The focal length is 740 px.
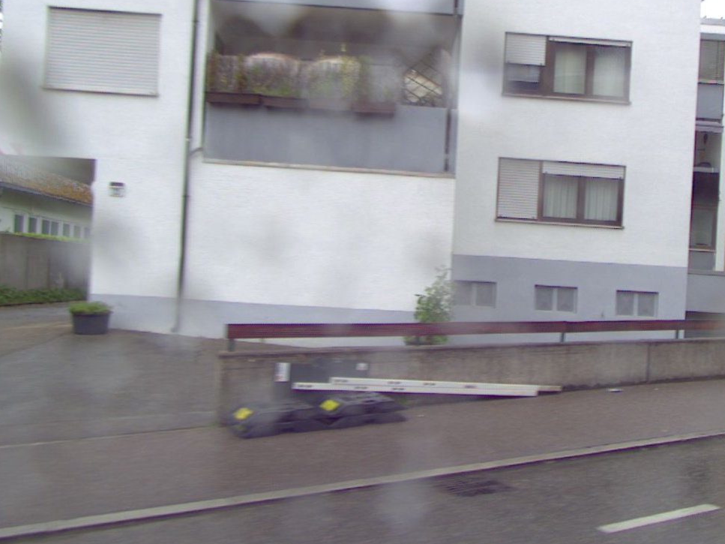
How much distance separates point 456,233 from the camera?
16633mm

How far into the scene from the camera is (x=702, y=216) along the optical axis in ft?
82.4

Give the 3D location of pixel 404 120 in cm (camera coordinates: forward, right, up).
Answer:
(1295, 76, 255)

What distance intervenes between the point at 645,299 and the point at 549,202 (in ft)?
10.0

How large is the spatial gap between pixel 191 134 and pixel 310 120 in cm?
206

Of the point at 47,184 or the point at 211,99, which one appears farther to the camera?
the point at 47,184

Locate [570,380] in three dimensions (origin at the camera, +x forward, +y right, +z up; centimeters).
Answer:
(892, 257, -128)

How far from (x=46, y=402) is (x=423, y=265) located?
701 cm

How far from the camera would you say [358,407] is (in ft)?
23.5

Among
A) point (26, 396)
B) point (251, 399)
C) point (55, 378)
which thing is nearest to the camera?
point (251, 399)

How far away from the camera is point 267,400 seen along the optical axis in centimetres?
697

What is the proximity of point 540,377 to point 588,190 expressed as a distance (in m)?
9.39

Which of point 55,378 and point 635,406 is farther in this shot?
point 55,378

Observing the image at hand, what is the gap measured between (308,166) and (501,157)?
5.53 m

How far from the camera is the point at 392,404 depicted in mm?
7340

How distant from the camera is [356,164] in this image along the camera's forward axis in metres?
13.0

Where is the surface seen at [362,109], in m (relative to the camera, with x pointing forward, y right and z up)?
(13.10, 0.02, 2.76)

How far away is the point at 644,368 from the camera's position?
31.3ft

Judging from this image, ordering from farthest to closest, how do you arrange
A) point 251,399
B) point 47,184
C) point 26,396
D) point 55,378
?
point 47,184 > point 55,378 > point 26,396 > point 251,399

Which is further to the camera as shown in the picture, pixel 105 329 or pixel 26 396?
pixel 105 329

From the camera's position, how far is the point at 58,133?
13.1m

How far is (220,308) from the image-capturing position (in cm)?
1303

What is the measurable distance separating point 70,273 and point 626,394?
2269cm
